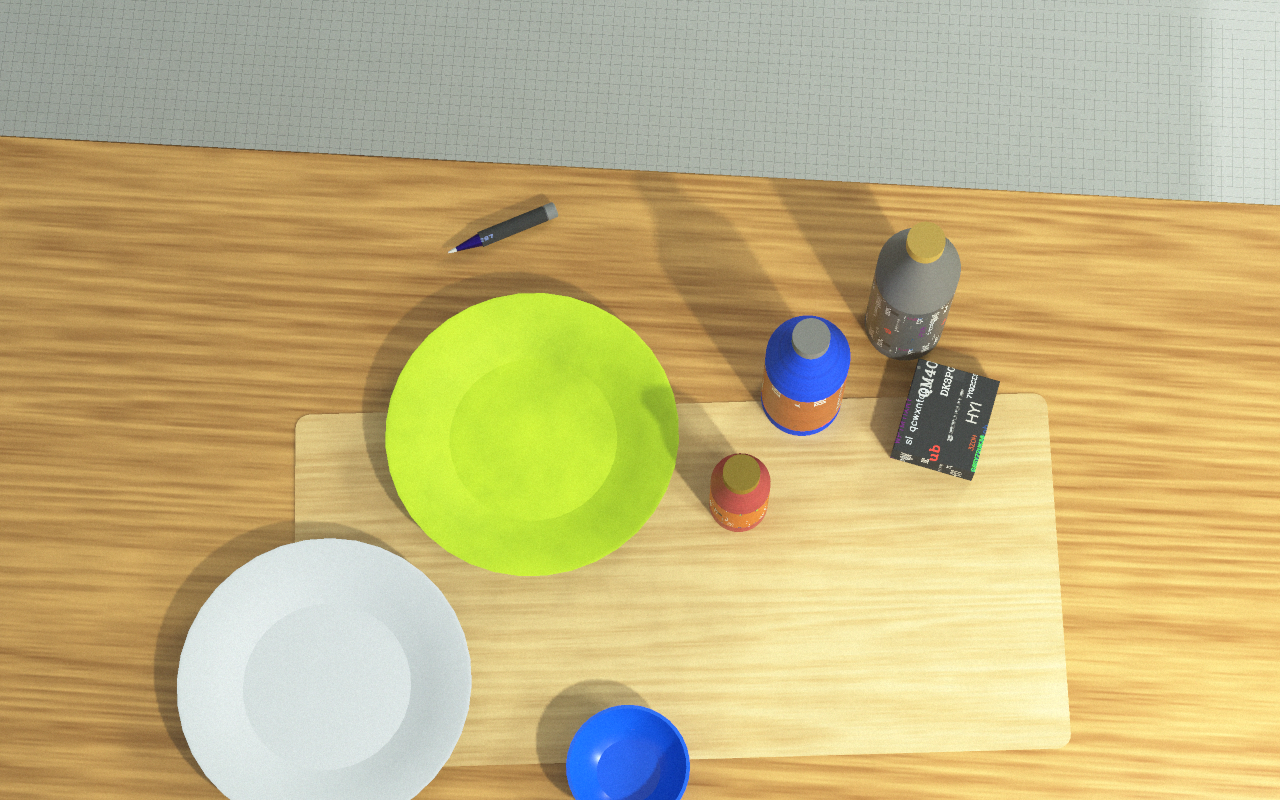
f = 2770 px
Could you tell me the width of the plate near [532, 434]?
Answer:
24 centimeters.
how far is it the marker near [509, 227] to the plate near [532, 434]
Answer:
18 centimeters.
